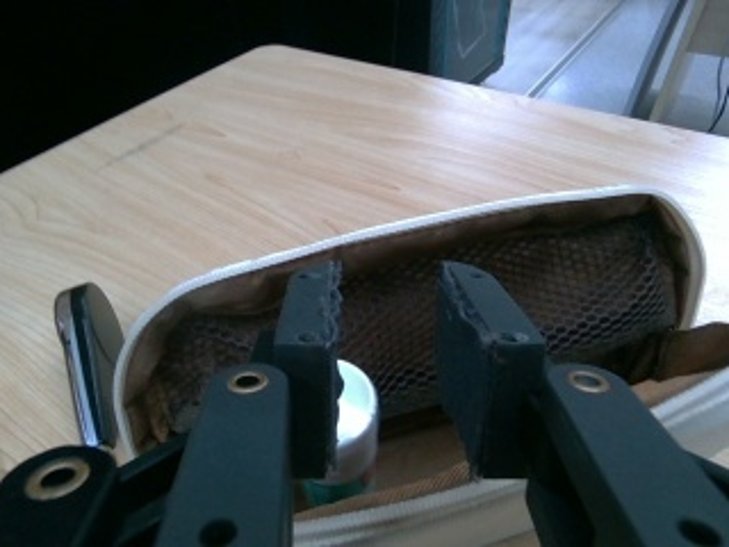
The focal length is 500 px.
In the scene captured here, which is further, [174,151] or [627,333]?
[174,151]

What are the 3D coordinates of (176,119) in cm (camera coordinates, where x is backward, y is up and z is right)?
(-46.1, 14.5, -17.8)

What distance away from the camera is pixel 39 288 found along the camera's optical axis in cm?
30.3

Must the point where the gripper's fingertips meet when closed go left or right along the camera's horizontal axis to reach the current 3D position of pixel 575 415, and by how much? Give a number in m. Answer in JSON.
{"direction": "right", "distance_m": 0.023}

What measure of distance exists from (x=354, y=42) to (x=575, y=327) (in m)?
1.32

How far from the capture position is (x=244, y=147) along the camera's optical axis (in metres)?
0.42

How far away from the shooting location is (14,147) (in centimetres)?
88.9

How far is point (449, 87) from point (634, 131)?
0.547 ft

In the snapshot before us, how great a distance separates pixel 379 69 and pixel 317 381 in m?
0.50

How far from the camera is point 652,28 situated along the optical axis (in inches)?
88.14

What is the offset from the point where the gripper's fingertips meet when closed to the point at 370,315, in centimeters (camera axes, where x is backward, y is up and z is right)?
(-4.9, -0.5, -0.3)

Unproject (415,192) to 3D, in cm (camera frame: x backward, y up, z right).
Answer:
(-35.8, 5.8, 3.7)

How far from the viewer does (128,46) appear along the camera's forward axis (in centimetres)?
102.0

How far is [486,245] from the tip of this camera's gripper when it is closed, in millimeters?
62

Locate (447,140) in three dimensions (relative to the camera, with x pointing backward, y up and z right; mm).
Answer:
(-408, 109, 68)

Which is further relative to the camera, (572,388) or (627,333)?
(627,333)

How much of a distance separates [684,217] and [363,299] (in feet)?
0.36

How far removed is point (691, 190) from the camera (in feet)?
1.13

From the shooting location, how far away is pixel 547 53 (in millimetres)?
2114

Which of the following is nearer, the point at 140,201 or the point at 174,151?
the point at 140,201

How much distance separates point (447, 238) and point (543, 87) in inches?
77.62

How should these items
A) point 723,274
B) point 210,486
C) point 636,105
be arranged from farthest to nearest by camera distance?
point 636,105 > point 723,274 > point 210,486

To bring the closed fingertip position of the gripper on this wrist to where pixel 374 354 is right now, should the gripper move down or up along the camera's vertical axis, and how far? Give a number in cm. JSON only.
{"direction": "down", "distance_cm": 1.8}

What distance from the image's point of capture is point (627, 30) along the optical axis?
2.24m

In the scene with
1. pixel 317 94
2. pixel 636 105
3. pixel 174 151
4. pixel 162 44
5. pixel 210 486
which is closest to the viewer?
pixel 210 486

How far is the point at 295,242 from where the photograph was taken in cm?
32.3

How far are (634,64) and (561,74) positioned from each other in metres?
0.29
